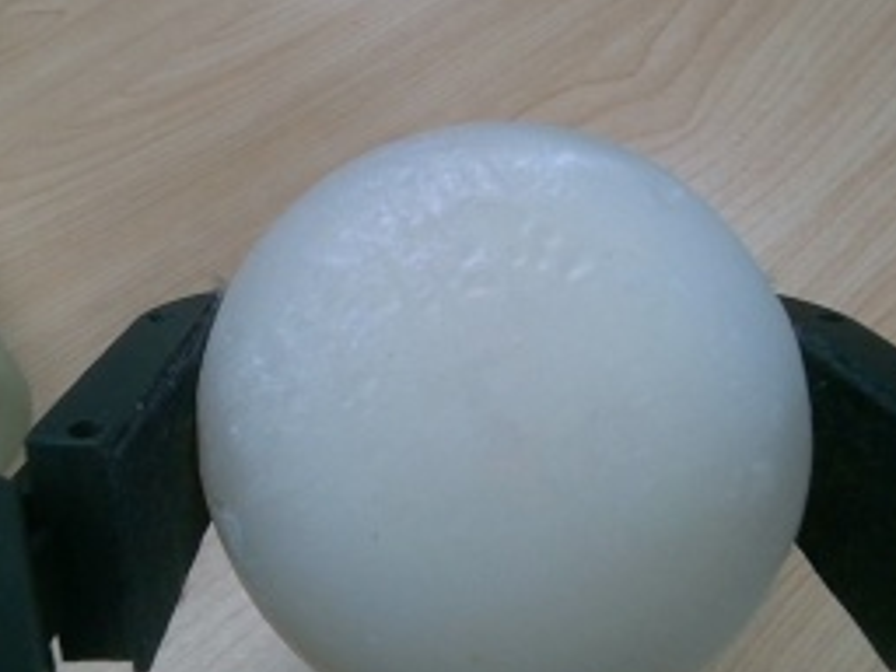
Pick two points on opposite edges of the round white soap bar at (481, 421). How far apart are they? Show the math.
True span ≈ 6.1 cm
Endpoints: (201, 421), (806, 421)
Span in pixels = 806 − 201 = 605 px
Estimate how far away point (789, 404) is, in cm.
7.5
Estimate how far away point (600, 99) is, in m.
0.251
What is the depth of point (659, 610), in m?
0.068
